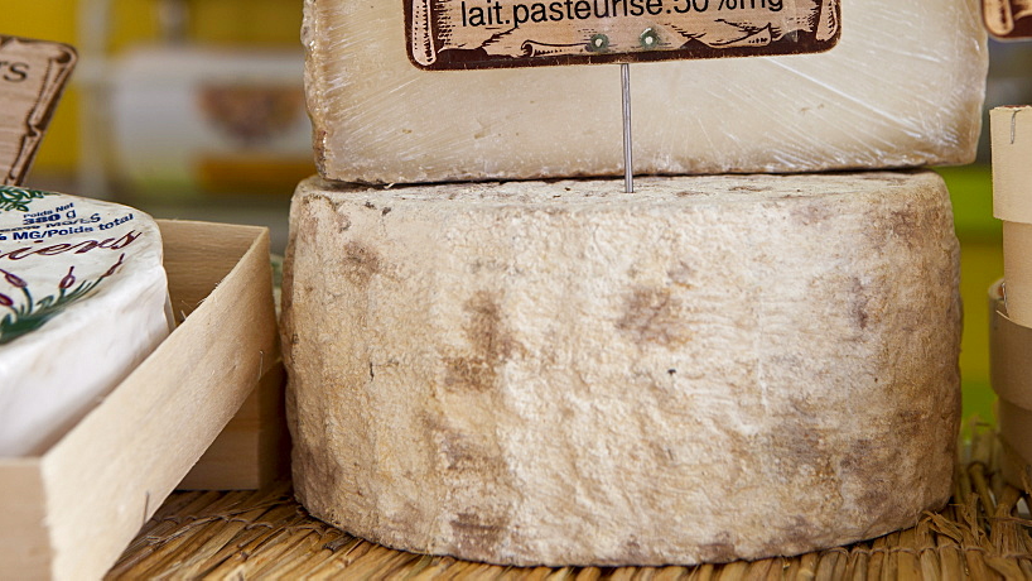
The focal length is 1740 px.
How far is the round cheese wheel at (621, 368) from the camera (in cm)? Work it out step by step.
Edges: (284, 368), (959, 355)
Actual size: about 16.7 cm
Apparent size = sqrt((959 - 284)^2 + (368 - 355)^2) = 675 px
Depth = focal length * actual size / apparent size = 1740 * 16.7 / 675 = 43.0 cm
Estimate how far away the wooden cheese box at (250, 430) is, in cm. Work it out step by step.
Edges: (279, 358), (178, 489)
Actual size: about 4.6 cm
Apparent size = sqrt((279 - 178)^2 + (489 - 358)^2) = 165 px
Depth = focal length * actual size / apparent size = 1740 * 4.6 / 165 = 48.5 cm
